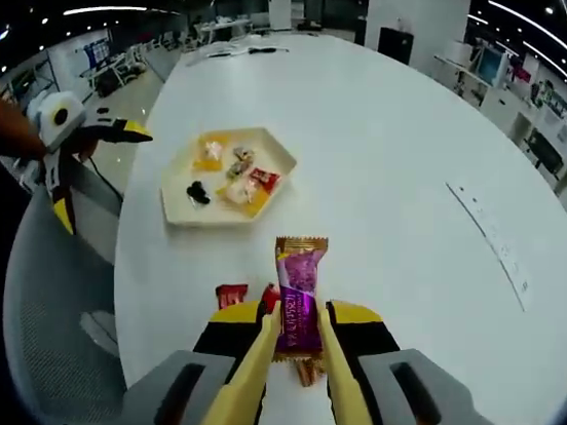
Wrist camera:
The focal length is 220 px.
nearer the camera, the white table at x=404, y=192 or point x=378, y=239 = Point x=378, y=239.
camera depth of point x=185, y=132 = 44 centimeters.
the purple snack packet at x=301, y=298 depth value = 12 centimeters.
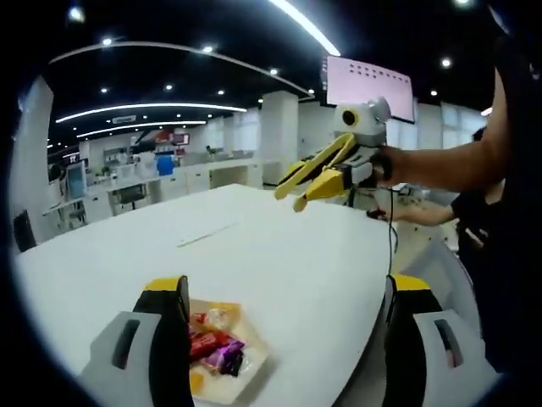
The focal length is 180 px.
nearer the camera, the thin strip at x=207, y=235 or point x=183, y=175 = The thin strip at x=207, y=235.
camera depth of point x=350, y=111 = 22 centimeters.
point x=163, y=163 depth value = 209 centimeters.
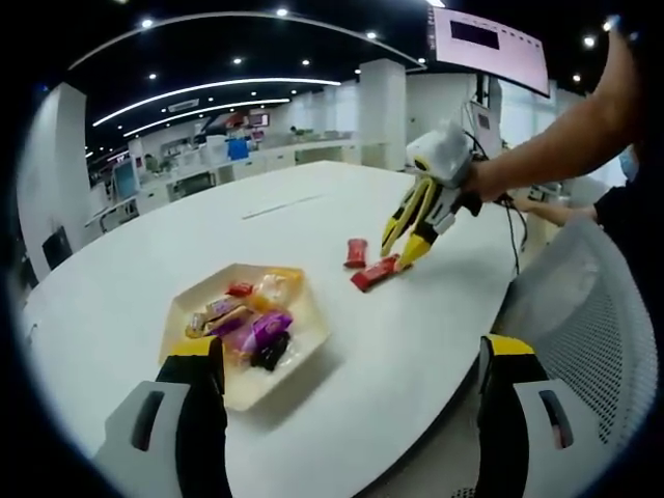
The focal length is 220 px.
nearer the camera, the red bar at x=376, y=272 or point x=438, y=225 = Point x=438, y=225.
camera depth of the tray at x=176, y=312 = 22 centimeters.
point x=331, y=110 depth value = 538 centimeters.
